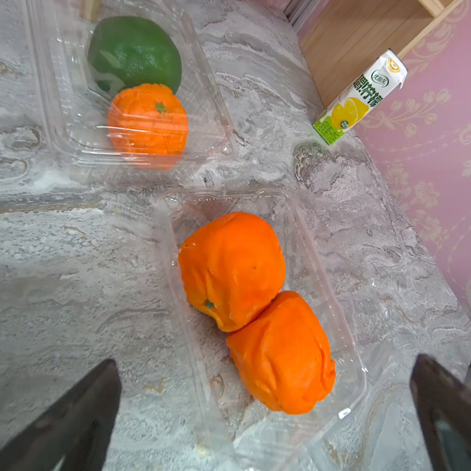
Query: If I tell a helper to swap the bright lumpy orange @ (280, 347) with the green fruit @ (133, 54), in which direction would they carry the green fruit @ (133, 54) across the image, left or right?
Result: Right.
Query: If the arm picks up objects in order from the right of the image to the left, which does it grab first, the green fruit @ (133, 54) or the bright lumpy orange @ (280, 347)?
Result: The bright lumpy orange.
